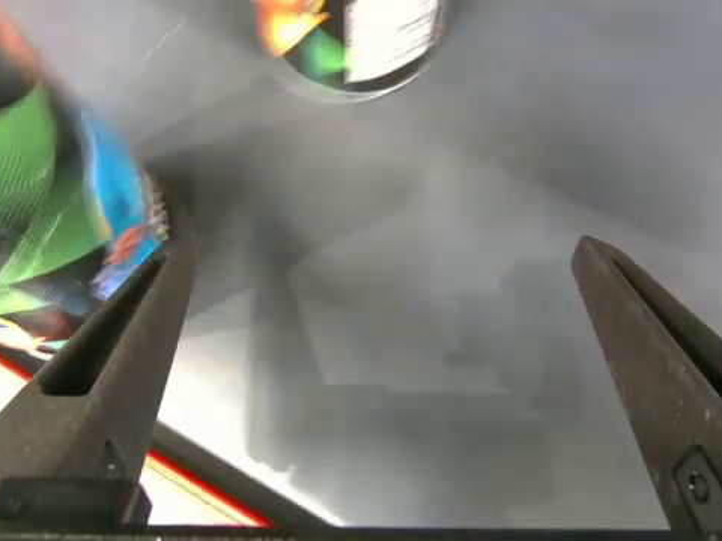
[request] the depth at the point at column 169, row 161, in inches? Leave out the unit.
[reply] 7.3
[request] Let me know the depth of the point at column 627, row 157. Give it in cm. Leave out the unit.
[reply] 19.8
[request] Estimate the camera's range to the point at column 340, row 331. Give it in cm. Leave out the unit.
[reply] 16.7
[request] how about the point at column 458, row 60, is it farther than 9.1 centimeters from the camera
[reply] Yes
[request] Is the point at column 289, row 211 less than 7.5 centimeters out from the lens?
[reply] No
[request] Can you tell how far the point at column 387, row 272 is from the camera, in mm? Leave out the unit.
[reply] 175
